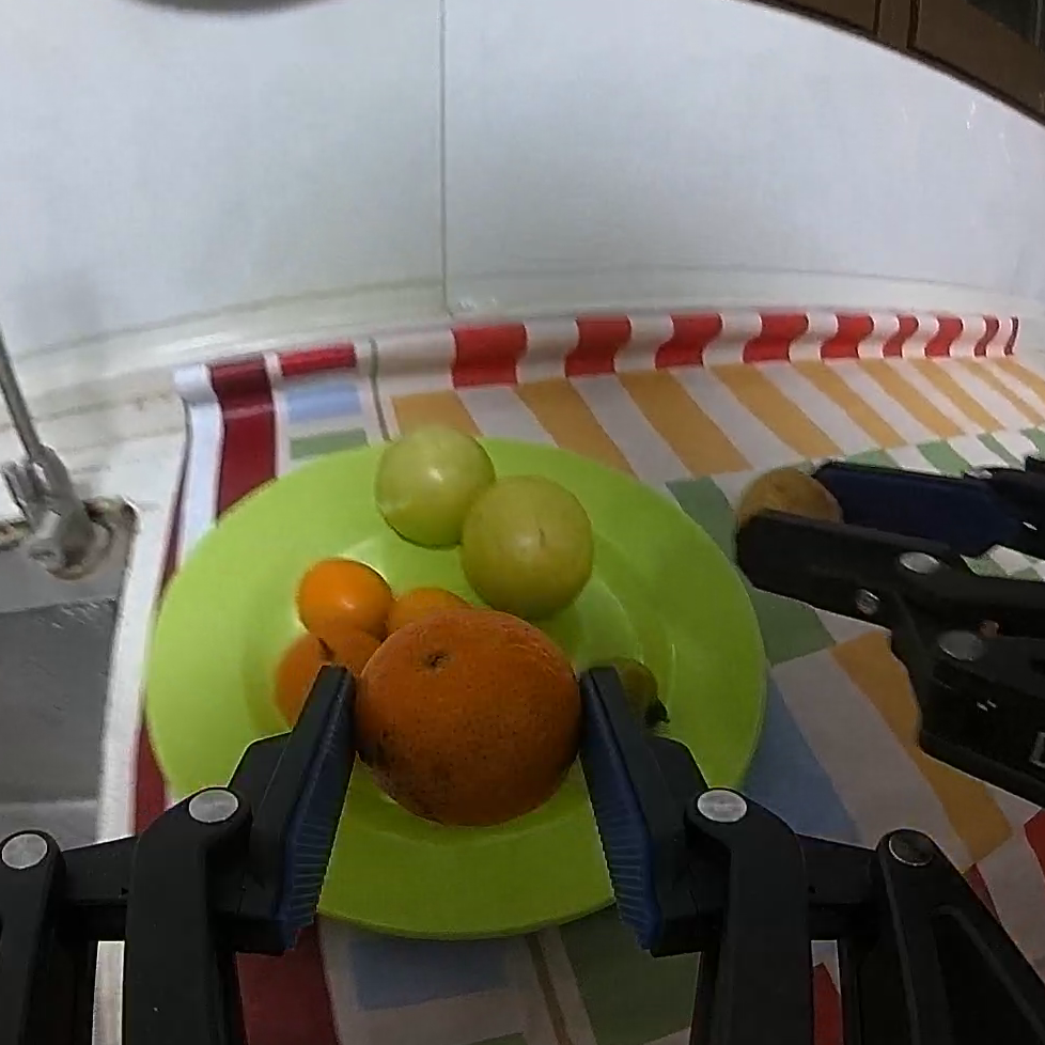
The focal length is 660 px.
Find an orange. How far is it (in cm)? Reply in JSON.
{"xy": [464, 703], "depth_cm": 10.1}
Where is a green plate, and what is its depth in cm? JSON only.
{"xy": [666, 602], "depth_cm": 24.2}
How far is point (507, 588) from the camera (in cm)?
22.6
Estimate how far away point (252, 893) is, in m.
0.07
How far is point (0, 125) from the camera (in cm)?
22.7
